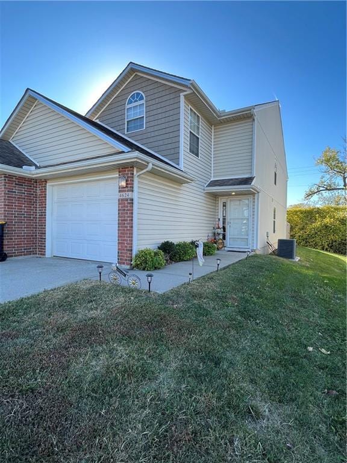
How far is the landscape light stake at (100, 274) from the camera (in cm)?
471.9
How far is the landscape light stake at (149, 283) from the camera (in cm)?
417.6
